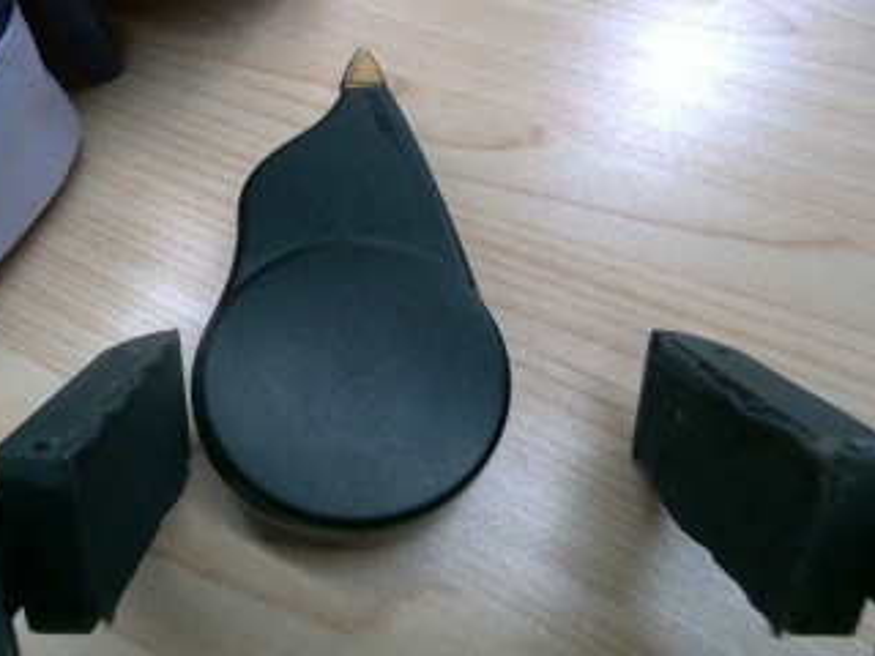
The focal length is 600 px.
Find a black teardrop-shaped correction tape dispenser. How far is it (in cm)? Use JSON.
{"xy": [351, 359], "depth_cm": 9.1}
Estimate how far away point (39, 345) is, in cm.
11.2
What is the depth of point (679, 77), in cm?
14.1
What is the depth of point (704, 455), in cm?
7.4
